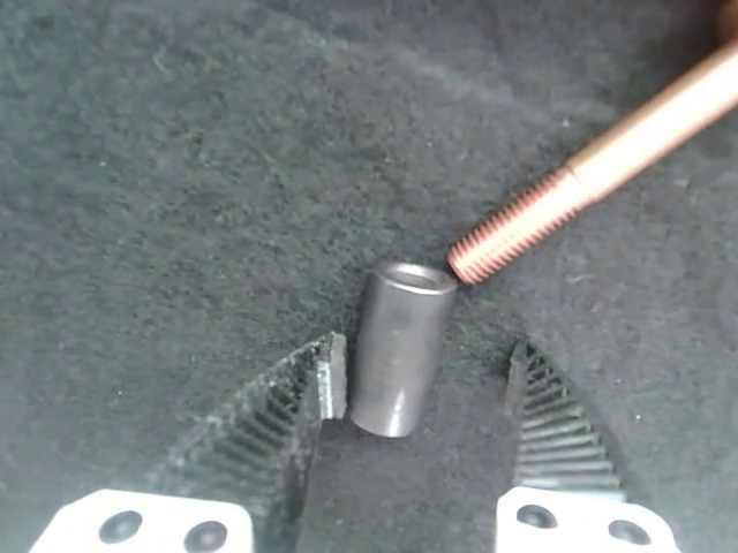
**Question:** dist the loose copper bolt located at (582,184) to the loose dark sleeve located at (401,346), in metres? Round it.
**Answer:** ~0.05 m.

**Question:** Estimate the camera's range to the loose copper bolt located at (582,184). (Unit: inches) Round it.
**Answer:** ~4 in.

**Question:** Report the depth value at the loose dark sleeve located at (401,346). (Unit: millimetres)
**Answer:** ~111 mm.

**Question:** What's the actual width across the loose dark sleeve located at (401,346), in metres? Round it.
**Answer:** ~0.02 m.

